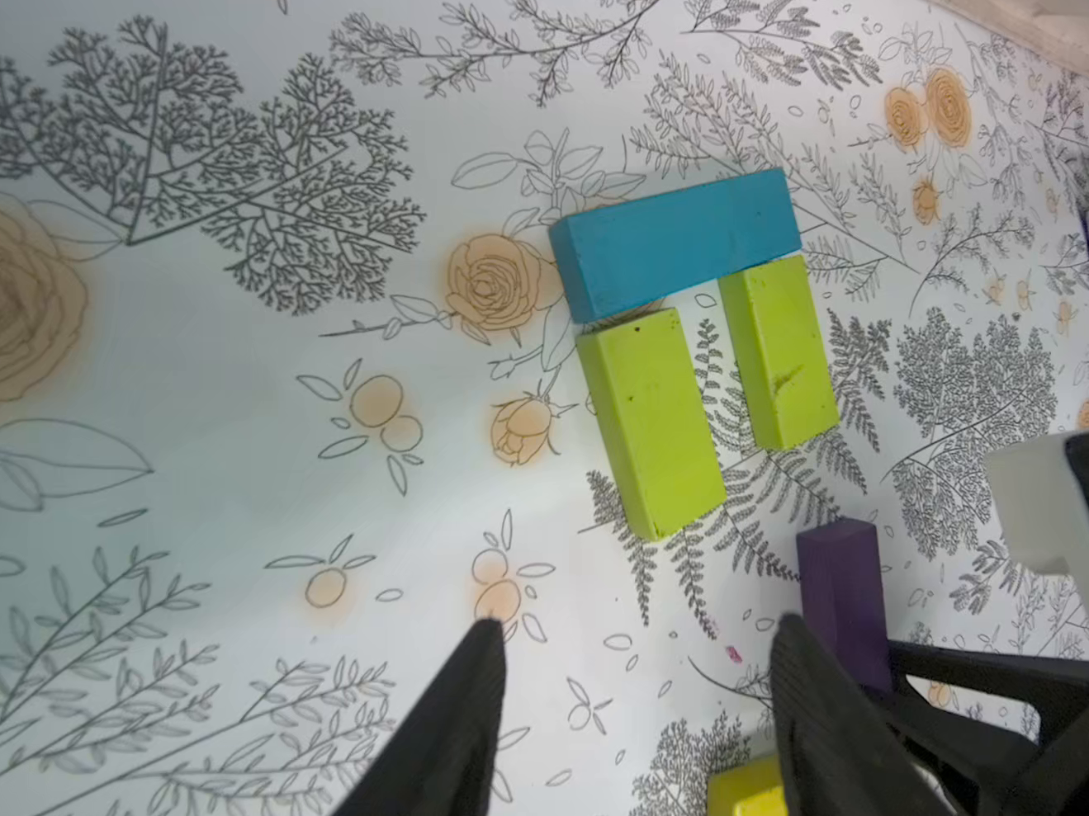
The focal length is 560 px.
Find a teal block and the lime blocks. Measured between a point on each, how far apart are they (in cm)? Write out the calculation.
Teal block: pixel (674, 242), depth: about 17.4 cm
Lime blocks: pixel (648, 418), depth: about 16.3 cm
Difference in the image plane: about 5.0 cm
Depth difference = 17.4 - 16.3 = 1.1 cm
Distance = sqrt(difference in the image plane^2 + depth difference^2) = sqrt(5.0^2 + 1.1^2) = 5.1 cm
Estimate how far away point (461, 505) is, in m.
0.149
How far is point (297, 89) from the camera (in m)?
0.137
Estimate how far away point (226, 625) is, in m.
0.122
